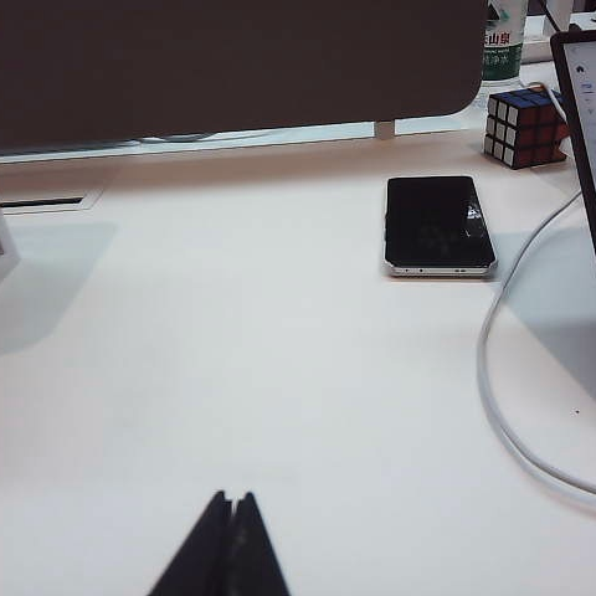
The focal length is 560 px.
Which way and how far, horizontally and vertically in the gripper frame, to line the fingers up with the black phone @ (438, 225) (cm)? right: 11.9 centimetres / down: 10.2 centimetres
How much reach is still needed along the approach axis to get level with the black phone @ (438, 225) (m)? about 0.347 metres
